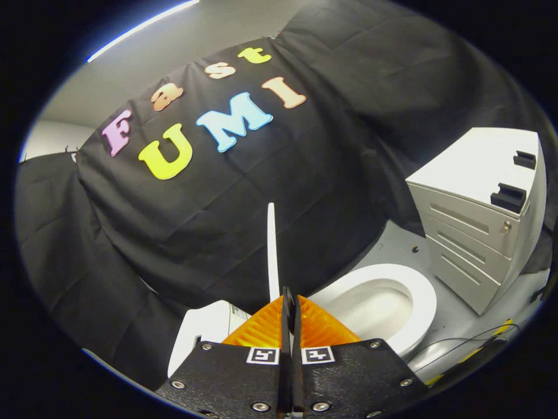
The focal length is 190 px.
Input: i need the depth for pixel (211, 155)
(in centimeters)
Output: Approximately 91.6 centimeters.
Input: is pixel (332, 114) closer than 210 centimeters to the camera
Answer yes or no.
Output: yes
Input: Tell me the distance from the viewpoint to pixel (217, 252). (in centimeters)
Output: Looks like 95.0 centimeters.
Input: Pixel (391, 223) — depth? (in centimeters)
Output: It's 122.1 centimeters away.
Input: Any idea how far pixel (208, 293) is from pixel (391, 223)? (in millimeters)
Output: Estimated: 1340 millimeters.
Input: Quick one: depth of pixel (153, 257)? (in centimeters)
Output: I'd estimate 87.6 centimeters.
